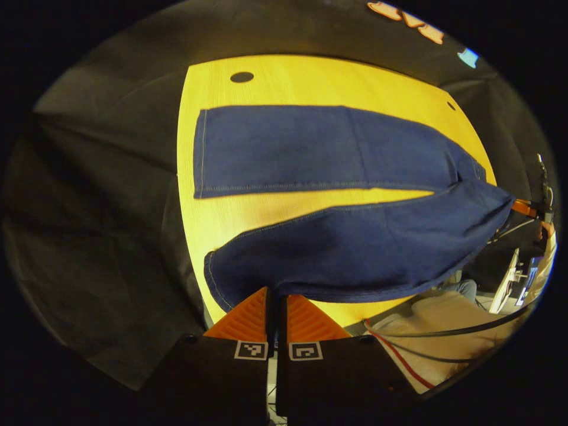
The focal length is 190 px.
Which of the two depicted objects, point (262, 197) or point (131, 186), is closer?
point (262, 197)

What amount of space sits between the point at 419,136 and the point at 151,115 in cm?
80.0

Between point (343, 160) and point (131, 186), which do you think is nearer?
point (343, 160)

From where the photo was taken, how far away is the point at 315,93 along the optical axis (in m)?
0.333

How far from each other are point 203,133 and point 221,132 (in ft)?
0.116

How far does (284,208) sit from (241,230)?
8.1 cm

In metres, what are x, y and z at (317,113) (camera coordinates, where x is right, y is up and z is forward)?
(0.066, 0.220, 0.317)

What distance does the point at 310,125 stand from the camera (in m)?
0.311

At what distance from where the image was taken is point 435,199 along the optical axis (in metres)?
0.344

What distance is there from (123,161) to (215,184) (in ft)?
1.537

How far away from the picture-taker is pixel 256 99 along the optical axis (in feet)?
1.032

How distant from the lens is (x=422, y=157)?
350 millimetres

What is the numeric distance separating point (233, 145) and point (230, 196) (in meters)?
0.102

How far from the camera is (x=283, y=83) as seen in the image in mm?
325

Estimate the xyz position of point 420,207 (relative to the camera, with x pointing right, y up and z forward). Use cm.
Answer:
(30.0, 1.6, 33.7)

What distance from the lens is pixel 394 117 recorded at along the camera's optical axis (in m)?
0.350

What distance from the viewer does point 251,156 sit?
0.300 meters

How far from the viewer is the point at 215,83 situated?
0.997ft

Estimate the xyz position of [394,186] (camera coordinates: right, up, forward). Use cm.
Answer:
(22.4, 6.2, 33.6)

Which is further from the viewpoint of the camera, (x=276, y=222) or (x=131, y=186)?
(x=131, y=186)

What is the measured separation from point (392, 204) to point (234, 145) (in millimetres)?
322
